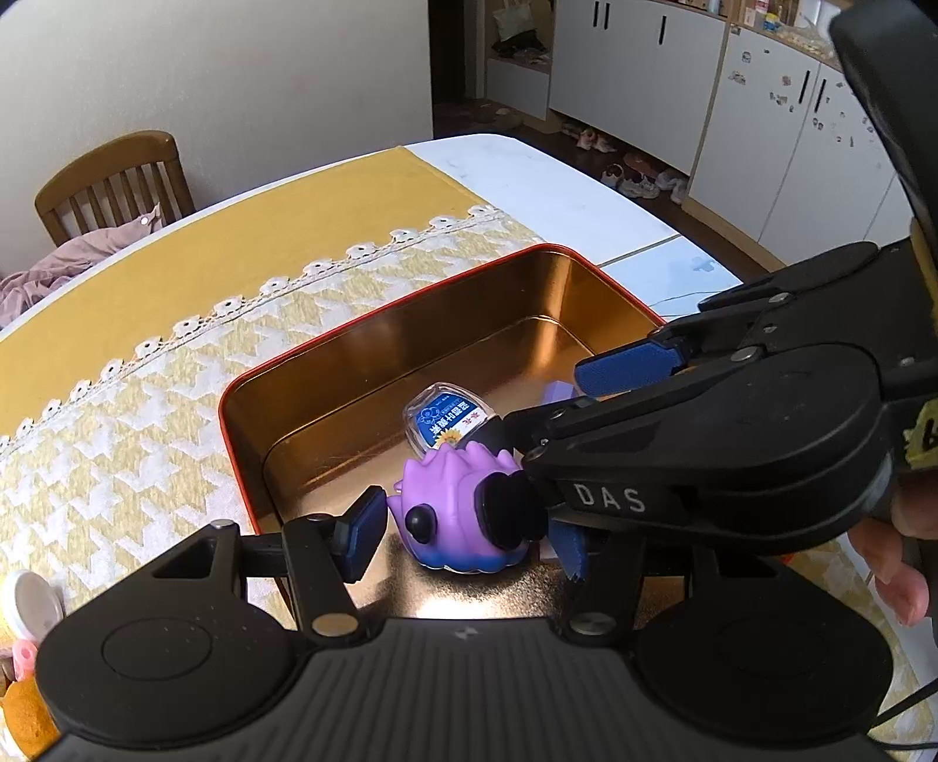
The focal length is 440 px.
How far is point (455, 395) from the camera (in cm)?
20.6
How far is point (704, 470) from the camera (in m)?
0.062
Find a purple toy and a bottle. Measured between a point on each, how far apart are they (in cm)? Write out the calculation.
Purple toy: pixel (434, 506), depth ≈ 13.4 cm
Bottle: pixel (444, 411), depth ≈ 20.0 cm
Offset across the image ≈ 2.7 cm
Depth offset = 20.0 - 13.4 = 6.6 cm
Total distance = sqrt(offset across the image^2 + depth offset^2) = sqrt(2.7^2 + 6.6^2) = 7.1 cm
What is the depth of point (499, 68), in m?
2.271
